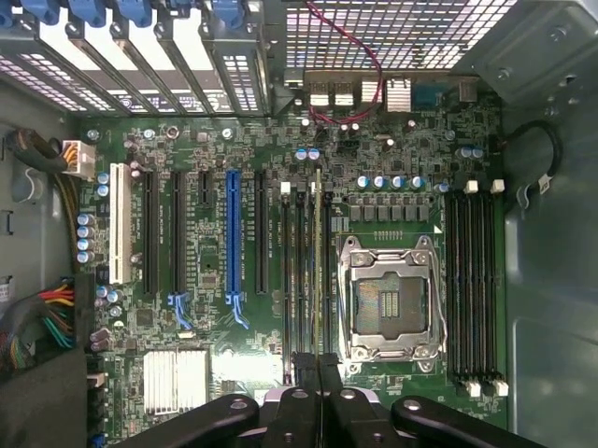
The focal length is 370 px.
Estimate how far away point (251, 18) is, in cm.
17.1
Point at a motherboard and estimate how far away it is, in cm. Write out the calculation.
Pixel: (254, 242)
Edges: (95, 276), (502, 260)
Size in pixels = √((502 − 95)² + (276 − 260)²) = 407 px
Real size ≈ 31.0 cm
Depth = focal length × real size / size in pixels = 370 × 31.0 / 407 = 28.2 cm
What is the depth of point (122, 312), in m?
0.275
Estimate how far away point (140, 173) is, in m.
0.271
